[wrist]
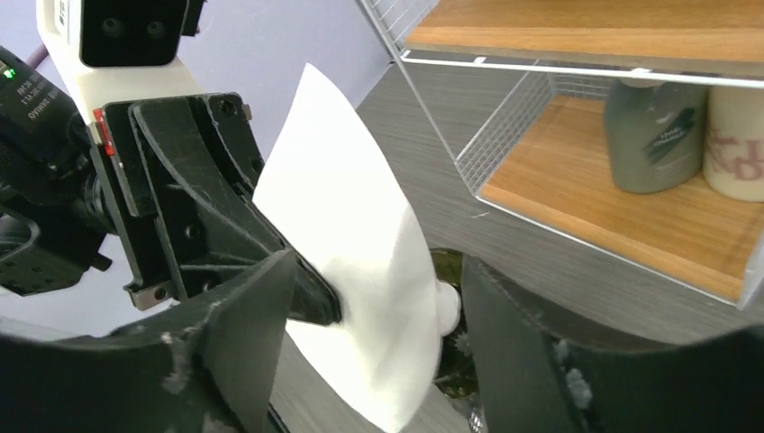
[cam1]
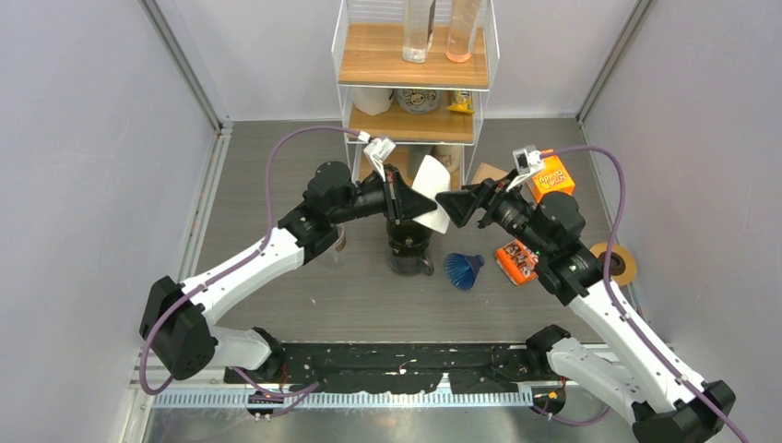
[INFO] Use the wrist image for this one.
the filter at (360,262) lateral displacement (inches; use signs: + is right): -0.2
